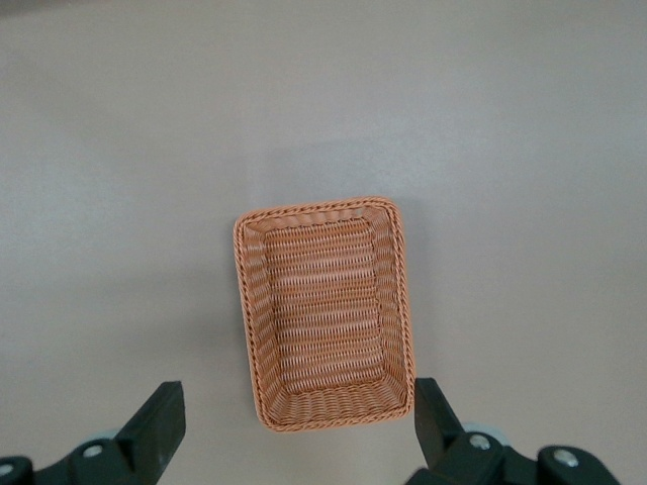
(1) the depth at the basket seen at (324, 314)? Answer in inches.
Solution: 25.0
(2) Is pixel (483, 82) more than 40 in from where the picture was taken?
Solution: no
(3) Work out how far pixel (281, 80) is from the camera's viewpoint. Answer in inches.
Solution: 23.6
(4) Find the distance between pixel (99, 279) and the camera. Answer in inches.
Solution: 24.7
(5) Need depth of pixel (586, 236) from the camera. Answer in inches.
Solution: 24.7
